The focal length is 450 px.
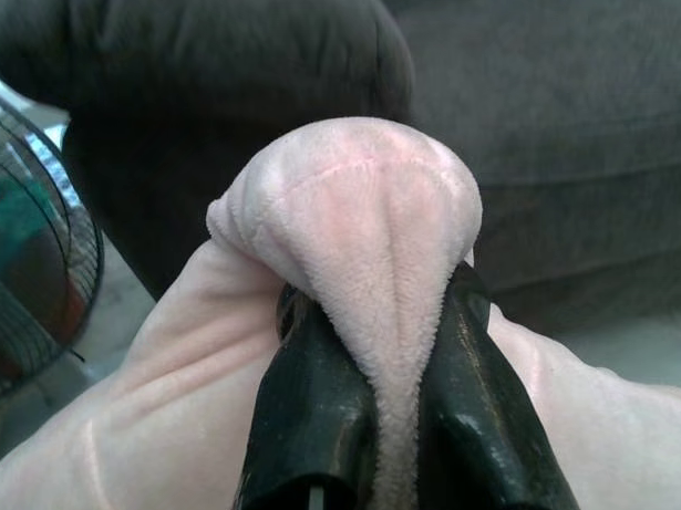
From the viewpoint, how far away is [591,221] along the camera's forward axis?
397mm

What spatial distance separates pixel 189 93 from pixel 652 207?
40.2 centimetres

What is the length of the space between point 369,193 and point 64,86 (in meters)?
0.249

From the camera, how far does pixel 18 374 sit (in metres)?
0.433

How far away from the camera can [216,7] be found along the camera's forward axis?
9.04 inches

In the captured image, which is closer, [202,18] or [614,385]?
[614,385]

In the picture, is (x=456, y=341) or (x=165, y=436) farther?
(x=165, y=436)

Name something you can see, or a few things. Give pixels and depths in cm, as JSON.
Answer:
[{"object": "pink pillow", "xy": [362, 220], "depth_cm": 6.4}]

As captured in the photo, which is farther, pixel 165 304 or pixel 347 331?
pixel 165 304

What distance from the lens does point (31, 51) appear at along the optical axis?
0.226 m

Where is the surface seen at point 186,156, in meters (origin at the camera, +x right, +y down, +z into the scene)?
(-0.103, -0.066, 0.298)

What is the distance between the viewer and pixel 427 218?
0.066m

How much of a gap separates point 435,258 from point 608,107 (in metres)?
0.373

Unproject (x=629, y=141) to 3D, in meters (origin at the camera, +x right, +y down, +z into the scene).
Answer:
(0.238, -0.094, 0.364)

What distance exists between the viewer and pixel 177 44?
0.763 ft

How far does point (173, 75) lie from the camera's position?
0.242m

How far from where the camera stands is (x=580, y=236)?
1.335 feet

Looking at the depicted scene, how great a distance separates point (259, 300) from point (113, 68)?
18.9cm
